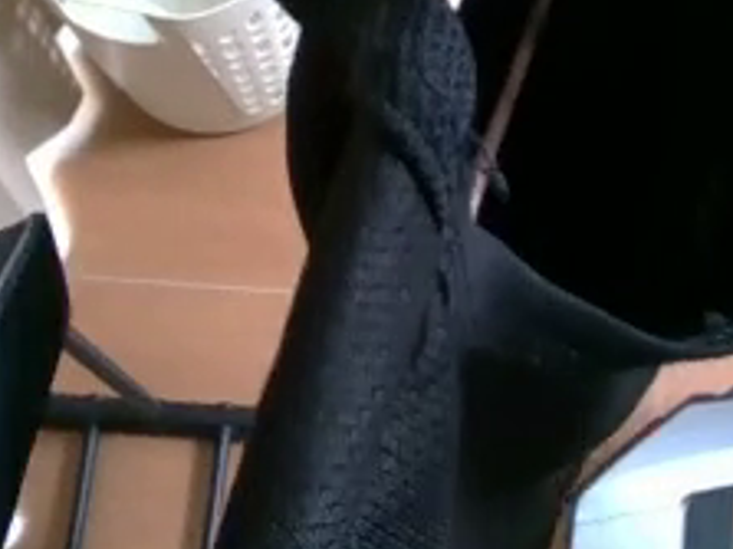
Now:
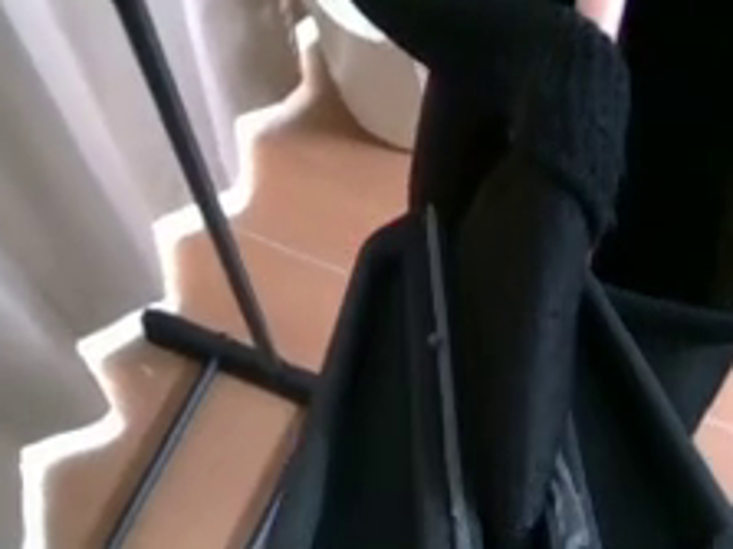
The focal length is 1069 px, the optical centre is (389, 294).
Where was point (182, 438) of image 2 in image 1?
[89, 515]
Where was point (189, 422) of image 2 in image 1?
[90, 496]
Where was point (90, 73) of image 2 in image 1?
out of view
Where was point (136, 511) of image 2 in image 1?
out of view
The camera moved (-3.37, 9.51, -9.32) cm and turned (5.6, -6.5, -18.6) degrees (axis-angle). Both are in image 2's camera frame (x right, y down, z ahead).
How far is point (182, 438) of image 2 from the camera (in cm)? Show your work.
Same point in image 1: (89, 515)
Lens distortion: small
Without the rotation = (89, 515) rotated by (-5.6, 6.5, 18.6) degrees = (139, 529)
Parallax in y = 529 - 438 = 91 px
Pixels from centre = 529 - 294 = 235 px
Depth = (focal length * move down - pixels from centre * move ahead) / parallax = (1069 * 9.51 - 235 * (-9.32)) / 91 = (10166.19 - (-2190.2)) / 91 = 12356.39 / 91 = 135.8 cm
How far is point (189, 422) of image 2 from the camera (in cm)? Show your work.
Same point in image 1: (90, 496)
Lens distortion: small
Without the rotation = (90, 496) rotated by (-5.6, 6.5, 18.6) degrees = (146, 511)
Parallax in y = 511 - 422 = 89 px
Pixels from centre = 511 - 294 = 217 px
Depth = (focal length * move down - pixels from centre * move ahead) / parallax = (1069 * 9.51 - 217 * (-9.32)) / 89 = (10166.19 - (-2022.44)) / 89 = 12188.63 / 89 = 137.0 cm
